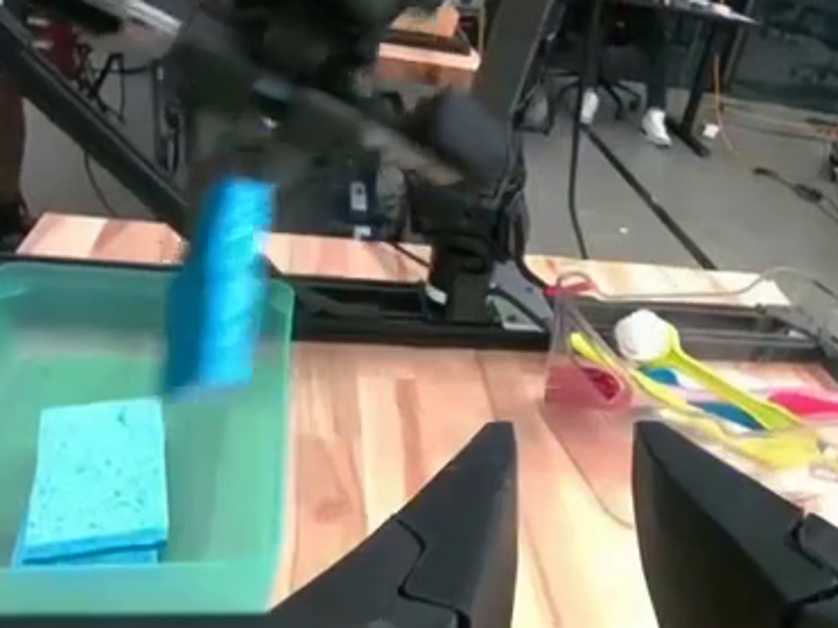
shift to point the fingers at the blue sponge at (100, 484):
0.227 m left; 0.149 m down.
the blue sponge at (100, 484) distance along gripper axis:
0.230 m.
